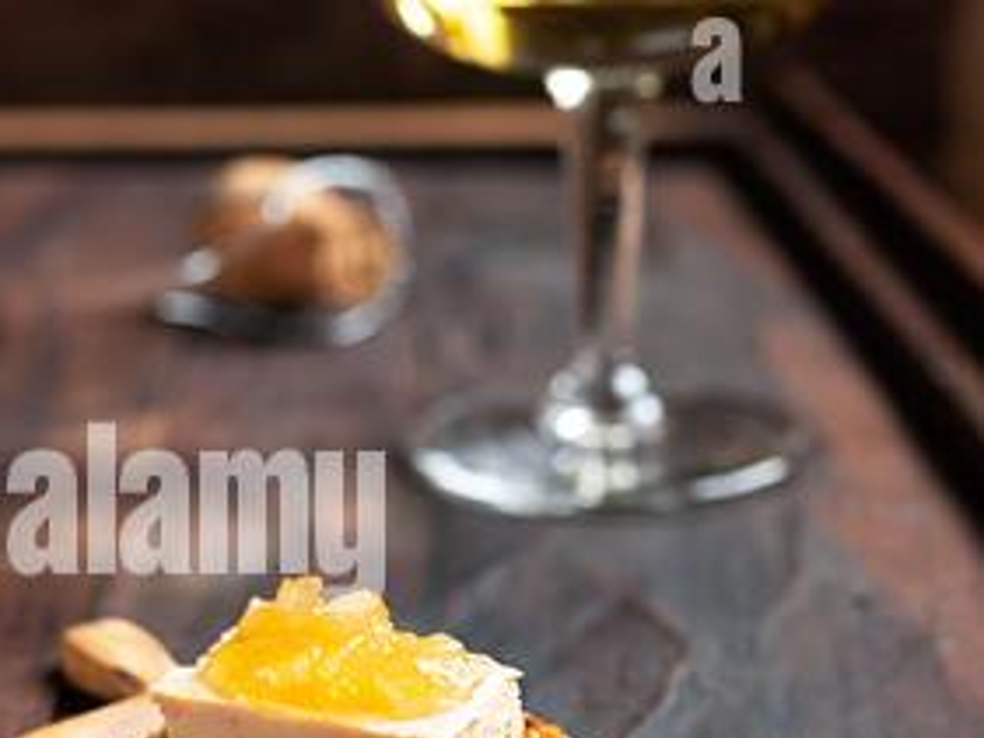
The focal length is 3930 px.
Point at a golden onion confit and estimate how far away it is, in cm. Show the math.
Location: (337, 659)
Opposite edges: (208, 652), (477, 676)
Span in the image = sqrt((477 - 208)^2 + (676 - 652)^2) = 270 px
Real span: about 3.5 cm
Distance = focal length * real span / span in the image = 3930 * 3.5 / 270 = 50.9 cm
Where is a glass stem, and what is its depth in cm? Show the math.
Location: (604, 271)
Opposite edges: (600, 75), (604, 452)
Span in the image = sqrt((604 - 600)^2 + (452 - 75)^2) = 377 px
Real span: about 6.3 cm
Distance = focal length * real span / span in the image = 3930 * 6.3 / 377 = 65.7 cm
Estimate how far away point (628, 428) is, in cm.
66.0
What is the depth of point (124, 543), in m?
0.628
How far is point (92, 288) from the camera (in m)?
0.764
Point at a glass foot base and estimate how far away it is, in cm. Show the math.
Location: (604, 480)
Opposite edges: (411, 459), (803, 452)
Span in the image = sqrt((803 - 411)^2 + (459 - 452)^2) = 392 px
Real span: about 6.5 cm
Distance = focal length * real span / span in the image = 3930 * 6.5 / 392 = 65.2 cm
